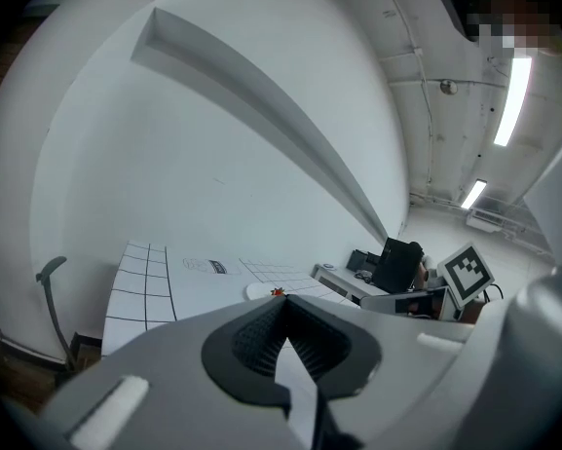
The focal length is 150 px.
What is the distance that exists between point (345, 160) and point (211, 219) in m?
0.806

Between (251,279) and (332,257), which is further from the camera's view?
(332,257)

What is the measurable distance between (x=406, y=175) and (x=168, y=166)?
3.212 meters

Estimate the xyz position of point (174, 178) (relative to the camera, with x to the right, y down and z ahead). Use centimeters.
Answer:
(-39.1, -17.1, 47.0)

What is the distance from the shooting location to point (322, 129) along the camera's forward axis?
63.9cm

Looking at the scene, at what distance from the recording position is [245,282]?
17.56 inches

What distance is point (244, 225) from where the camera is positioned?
0.703 metres

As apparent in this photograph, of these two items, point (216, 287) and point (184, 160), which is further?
point (184, 160)

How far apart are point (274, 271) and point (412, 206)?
165.89 inches

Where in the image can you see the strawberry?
(278,292)

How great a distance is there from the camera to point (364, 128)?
87.5 cm

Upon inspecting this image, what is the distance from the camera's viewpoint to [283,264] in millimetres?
832

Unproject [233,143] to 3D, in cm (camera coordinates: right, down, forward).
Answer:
(-20.0, -33.9, 56.0)

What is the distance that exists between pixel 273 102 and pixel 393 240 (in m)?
1.376

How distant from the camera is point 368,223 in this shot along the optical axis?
5.357 feet

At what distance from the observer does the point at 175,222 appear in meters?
0.513

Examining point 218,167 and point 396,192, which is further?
point 396,192

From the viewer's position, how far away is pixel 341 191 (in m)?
1.107
